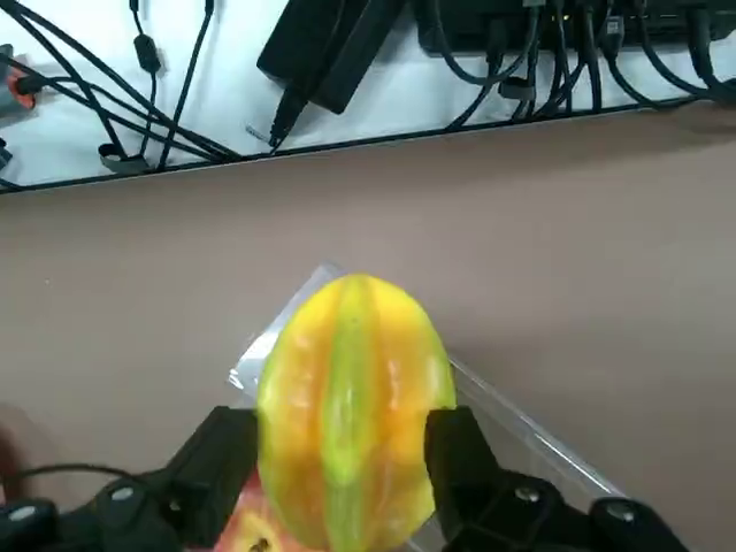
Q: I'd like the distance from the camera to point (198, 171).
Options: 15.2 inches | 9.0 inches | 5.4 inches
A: 15.2 inches
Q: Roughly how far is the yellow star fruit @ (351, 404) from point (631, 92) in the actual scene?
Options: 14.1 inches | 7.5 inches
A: 14.1 inches
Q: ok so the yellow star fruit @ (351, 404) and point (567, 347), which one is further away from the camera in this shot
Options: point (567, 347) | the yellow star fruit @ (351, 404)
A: point (567, 347)
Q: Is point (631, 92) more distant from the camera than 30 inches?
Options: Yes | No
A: No
